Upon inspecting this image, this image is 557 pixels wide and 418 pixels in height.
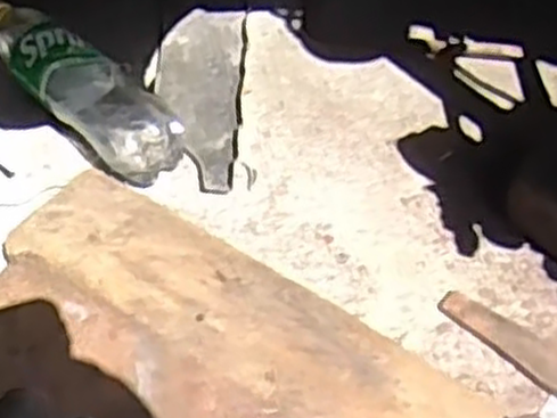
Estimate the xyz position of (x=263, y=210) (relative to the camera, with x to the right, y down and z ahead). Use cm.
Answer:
(-1.7, 0.1, 98.9)

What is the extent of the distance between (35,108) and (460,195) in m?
0.504

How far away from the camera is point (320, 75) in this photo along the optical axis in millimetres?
1124

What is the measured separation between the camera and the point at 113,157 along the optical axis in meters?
0.986

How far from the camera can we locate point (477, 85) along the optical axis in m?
1.123

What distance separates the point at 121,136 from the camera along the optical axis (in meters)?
0.980

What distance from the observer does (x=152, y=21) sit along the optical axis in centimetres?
113.2

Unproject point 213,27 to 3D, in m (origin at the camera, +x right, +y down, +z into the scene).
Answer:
(-0.084, -0.234, 1.160)

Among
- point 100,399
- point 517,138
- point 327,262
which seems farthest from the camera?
point 517,138

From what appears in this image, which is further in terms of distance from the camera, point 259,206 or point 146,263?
point 259,206

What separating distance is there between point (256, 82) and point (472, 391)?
0.448 meters

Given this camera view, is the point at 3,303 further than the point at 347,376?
No

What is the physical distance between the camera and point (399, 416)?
31.81 inches

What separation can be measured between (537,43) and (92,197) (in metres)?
0.654

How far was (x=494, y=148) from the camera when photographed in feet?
3.423

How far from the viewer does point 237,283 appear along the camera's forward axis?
88.1 centimetres

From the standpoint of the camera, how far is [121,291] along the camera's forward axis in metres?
0.881

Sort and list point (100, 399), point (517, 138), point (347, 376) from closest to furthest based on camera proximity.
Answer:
point (100, 399)
point (347, 376)
point (517, 138)

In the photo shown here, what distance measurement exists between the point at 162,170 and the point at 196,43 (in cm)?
21.5

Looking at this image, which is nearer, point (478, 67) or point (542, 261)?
point (542, 261)

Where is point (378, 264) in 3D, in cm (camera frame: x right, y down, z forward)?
(10.2, 5.7, 94.9)

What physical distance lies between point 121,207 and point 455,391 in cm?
37.8

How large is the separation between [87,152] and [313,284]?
0.297m
